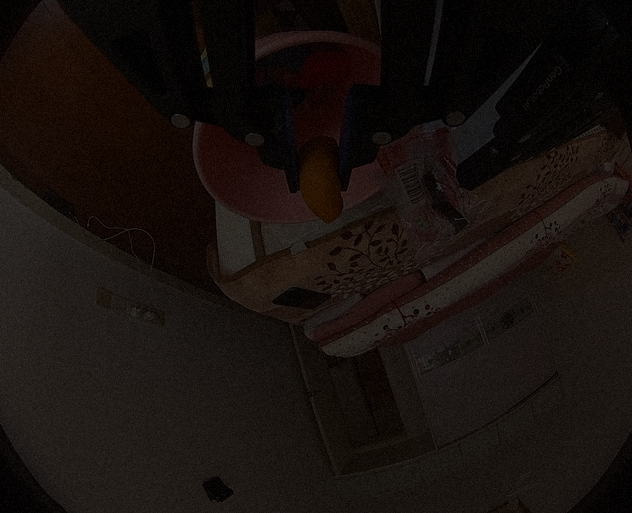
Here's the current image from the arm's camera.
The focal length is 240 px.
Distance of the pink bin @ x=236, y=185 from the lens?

25.1 centimetres

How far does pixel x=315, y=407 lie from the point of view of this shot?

213.0 centimetres

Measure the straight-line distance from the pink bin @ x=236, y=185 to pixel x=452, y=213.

21.3 centimetres

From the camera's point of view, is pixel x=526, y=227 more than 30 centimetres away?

Yes

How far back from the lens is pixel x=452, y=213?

13.9 centimetres

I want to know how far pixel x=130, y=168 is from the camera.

60.2 centimetres

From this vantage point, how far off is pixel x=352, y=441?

250.5 centimetres

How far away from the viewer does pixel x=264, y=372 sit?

176.2 centimetres

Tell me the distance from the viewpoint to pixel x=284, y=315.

66.8 centimetres

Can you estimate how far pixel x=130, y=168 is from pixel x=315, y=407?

254.4 centimetres

